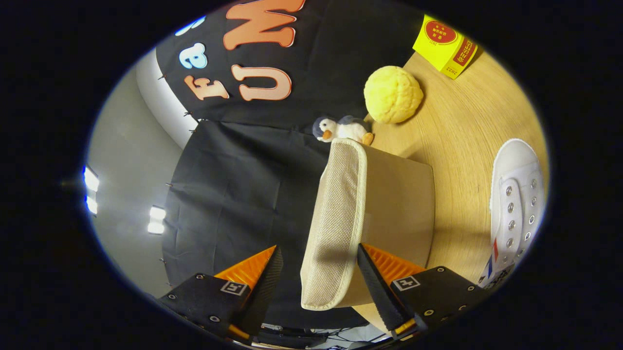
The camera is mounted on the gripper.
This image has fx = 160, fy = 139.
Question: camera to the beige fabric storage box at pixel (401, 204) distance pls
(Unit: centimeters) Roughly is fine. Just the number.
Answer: 18

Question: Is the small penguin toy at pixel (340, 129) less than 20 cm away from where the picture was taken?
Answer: No.

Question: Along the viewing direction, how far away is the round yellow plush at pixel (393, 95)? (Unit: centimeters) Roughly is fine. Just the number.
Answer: 26

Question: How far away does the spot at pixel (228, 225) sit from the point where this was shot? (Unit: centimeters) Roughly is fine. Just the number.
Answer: 90

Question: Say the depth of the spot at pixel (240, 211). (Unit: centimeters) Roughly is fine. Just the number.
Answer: 93

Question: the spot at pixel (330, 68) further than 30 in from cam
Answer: No.

